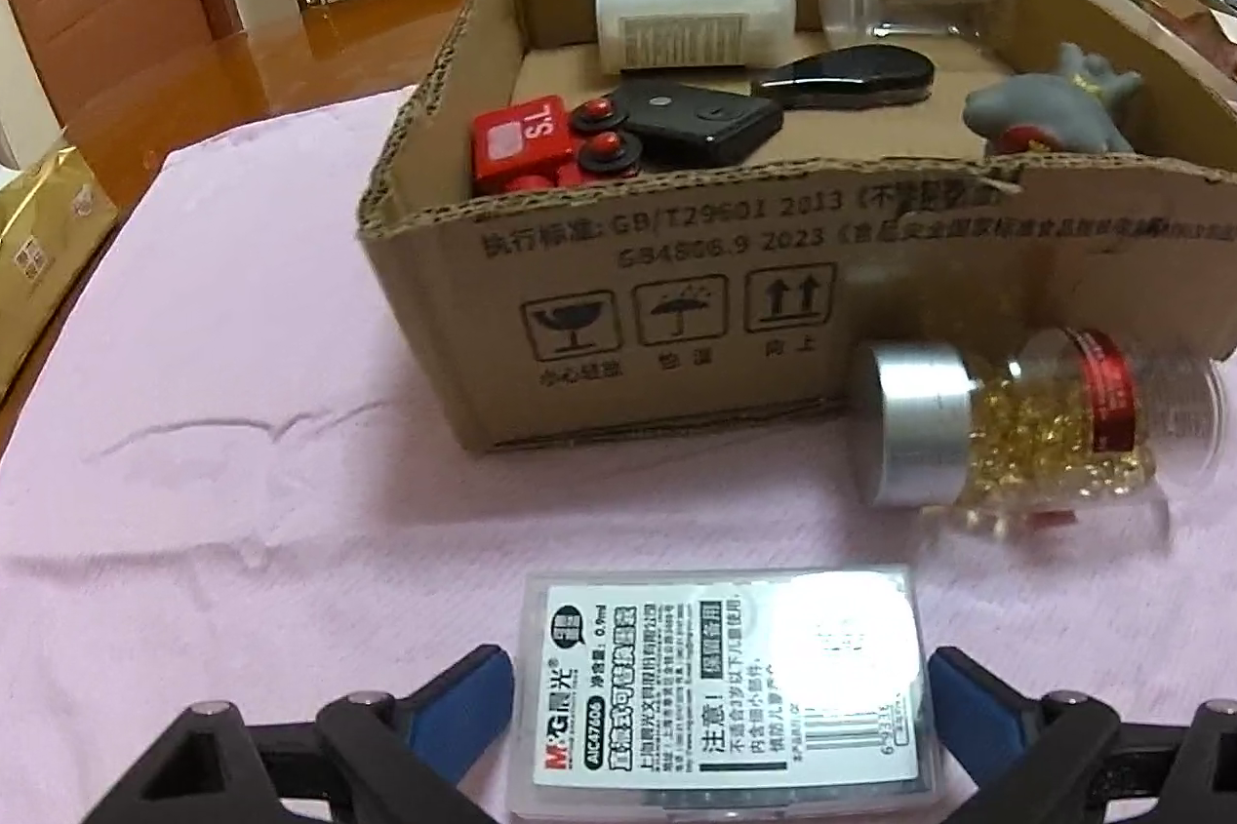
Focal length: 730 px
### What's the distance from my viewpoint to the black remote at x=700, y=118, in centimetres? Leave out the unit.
22.4

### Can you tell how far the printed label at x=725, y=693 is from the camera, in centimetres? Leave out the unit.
13.9

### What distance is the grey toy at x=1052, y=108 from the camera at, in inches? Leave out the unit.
7.6

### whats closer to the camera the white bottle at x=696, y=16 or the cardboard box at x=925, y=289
cardboard box

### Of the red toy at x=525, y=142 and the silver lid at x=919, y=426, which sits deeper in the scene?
red toy

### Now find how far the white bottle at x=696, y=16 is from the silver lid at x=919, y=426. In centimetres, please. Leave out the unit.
21.4

